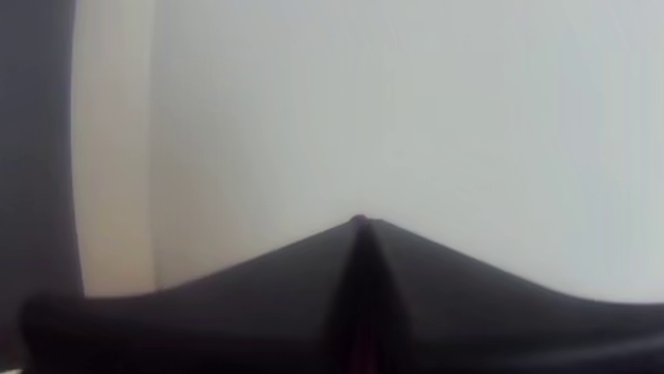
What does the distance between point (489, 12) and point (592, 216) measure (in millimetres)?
261

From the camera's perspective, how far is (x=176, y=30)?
912 mm

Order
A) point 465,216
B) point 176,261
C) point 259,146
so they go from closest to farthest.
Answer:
point 465,216 < point 259,146 < point 176,261

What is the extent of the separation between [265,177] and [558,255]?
0.464 meters

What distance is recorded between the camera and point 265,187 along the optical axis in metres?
0.785

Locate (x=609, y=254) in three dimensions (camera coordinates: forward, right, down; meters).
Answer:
(0.466, 0.297, 0.084)

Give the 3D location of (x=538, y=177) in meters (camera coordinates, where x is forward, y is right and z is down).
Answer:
(0.507, 0.228, -0.005)

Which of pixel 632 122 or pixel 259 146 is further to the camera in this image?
pixel 259 146

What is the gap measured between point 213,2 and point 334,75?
327 mm

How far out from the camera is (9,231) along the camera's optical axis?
128.1cm

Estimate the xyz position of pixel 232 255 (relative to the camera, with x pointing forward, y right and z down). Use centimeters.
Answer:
(86.7, -17.9, 12.7)

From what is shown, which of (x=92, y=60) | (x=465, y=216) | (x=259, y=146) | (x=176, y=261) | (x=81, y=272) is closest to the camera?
(x=465, y=216)

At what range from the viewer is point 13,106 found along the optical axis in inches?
48.44

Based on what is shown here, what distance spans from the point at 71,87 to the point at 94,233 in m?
0.451

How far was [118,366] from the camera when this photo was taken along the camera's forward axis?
0.041m

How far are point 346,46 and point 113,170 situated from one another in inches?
31.26

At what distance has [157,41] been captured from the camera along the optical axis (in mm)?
961

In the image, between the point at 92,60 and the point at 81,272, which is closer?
the point at 92,60

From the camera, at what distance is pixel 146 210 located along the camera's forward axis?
1.069m

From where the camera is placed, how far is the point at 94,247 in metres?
1.332

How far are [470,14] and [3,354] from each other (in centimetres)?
168.1

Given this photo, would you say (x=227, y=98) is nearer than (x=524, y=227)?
No

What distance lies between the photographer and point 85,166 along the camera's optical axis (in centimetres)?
130.2
